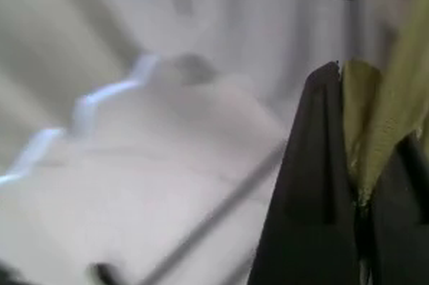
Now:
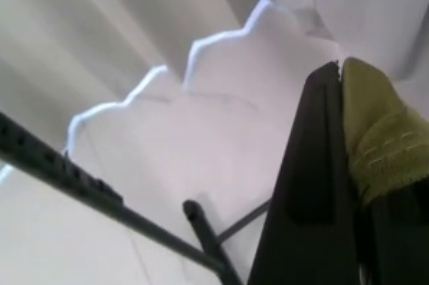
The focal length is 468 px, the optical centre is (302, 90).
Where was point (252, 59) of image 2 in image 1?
[142, 112]
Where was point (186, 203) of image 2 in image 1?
[95, 266]
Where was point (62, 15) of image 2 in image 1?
out of view
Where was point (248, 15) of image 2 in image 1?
[131, 66]
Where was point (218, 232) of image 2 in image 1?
out of view
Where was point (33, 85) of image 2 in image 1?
out of view
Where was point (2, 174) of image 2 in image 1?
out of view
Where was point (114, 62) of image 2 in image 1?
out of view
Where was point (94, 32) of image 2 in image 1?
out of view
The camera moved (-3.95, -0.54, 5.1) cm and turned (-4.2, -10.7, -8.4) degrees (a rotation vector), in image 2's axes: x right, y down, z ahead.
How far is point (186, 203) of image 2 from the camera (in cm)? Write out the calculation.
In image 1: (95, 266)
Lens distortion: small
Without the rotation = (95, 266) rotated by (4.2, 10.7, 8.4) degrees = (177, 195)
Shift in x = 177 - 186 = -9 px, too small to triangulate
Depth ≈ 112.0 cm
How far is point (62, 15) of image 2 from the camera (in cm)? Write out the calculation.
In image 1: out of view, so can't triangulate
Depth ≈ 109.1 cm
